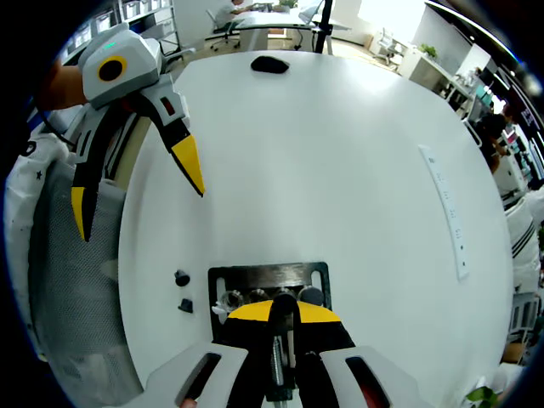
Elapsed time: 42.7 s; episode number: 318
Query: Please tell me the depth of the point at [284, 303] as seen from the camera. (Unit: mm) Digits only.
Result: 134
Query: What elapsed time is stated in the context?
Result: 42.7 s
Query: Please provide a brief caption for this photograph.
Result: Robotic grippers working at a white table
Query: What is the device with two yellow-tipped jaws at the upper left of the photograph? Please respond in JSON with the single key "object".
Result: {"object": "gripper"}
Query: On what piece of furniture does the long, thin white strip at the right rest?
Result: On the white table
